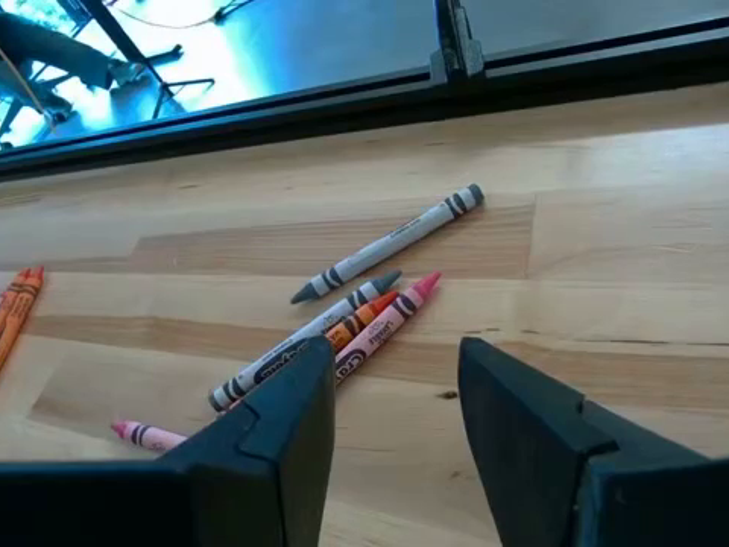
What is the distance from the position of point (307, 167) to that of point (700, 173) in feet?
0.597

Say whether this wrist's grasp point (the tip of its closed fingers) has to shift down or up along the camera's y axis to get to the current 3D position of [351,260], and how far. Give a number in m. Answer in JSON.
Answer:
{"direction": "up", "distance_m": 0.024}

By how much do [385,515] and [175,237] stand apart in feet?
0.651

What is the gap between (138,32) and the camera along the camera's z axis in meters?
3.134

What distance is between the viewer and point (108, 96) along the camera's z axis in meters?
2.946

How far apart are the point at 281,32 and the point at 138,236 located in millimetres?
2545

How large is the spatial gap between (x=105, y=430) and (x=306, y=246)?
123 millimetres

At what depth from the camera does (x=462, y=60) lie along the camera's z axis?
0.231 metres

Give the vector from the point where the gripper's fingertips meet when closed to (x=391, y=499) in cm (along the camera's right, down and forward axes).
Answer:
(0.0, 5.3, 4.6)

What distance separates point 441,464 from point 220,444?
4.42 inches

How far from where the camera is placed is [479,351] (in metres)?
0.096

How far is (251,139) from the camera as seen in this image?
12.14 inches

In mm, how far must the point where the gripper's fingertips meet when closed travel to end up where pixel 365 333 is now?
80

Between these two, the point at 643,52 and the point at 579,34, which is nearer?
the point at 643,52

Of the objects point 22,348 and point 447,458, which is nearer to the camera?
point 447,458

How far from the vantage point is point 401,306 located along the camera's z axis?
0.626ft

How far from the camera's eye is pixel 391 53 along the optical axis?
6.356 ft

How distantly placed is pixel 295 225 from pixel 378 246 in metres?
0.058

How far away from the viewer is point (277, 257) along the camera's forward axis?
9.49 inches

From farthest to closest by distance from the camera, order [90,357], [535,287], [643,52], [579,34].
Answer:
[90,357], [579,34], [643,52], [535,287]

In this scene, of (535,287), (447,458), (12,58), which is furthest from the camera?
(12,58)

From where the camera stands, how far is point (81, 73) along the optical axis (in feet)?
9.552

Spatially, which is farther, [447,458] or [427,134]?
[427,134]

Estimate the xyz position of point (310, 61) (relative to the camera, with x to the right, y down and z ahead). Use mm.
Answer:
(-242, -947, 2190)

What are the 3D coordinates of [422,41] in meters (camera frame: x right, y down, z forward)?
(0.221, -0.880, 1.868)

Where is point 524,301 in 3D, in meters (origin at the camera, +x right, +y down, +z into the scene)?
(0.058, 0.010, 0.178)

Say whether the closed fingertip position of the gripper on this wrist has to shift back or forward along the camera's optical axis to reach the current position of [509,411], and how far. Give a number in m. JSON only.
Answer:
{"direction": "back", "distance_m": 0.031}
